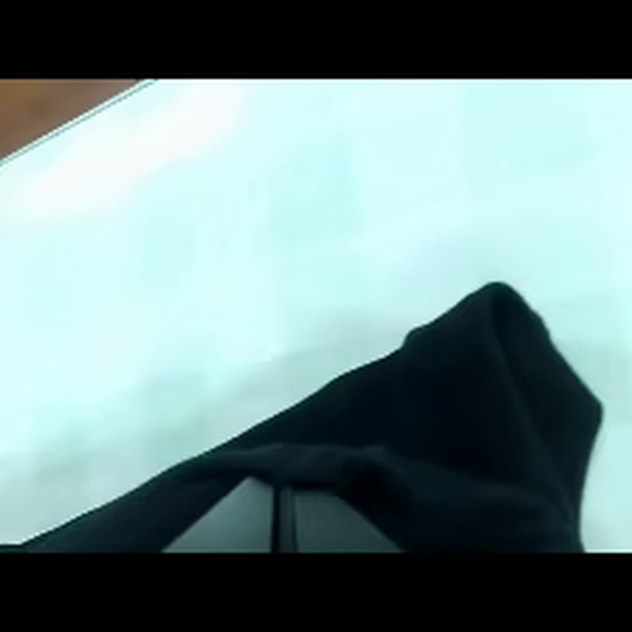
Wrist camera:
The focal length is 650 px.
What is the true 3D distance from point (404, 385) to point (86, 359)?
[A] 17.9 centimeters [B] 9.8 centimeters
A

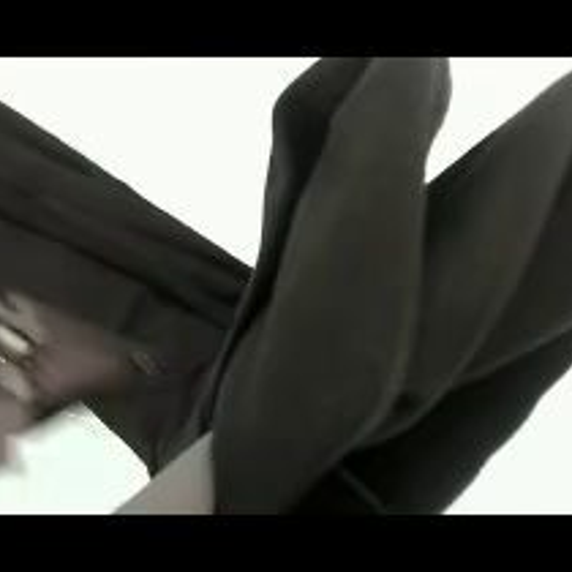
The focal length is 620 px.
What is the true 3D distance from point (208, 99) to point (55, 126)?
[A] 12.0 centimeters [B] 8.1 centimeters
A

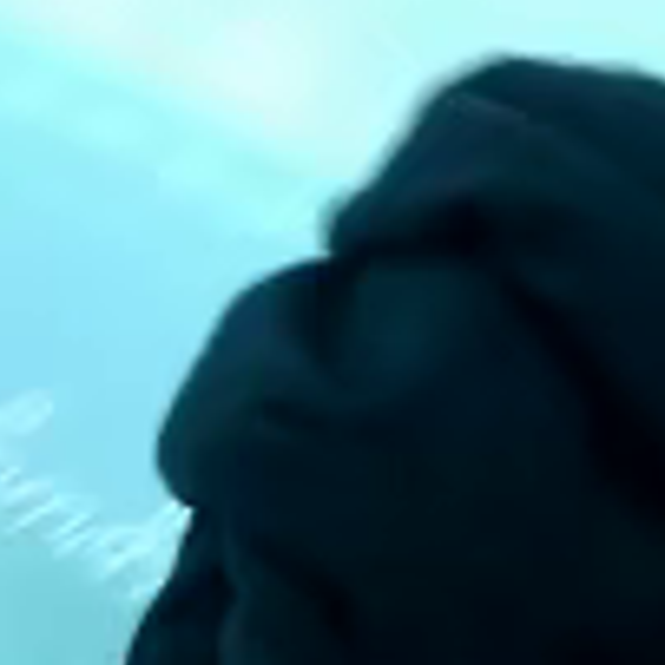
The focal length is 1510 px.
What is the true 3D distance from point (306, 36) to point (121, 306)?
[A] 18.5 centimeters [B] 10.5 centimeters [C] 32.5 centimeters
B

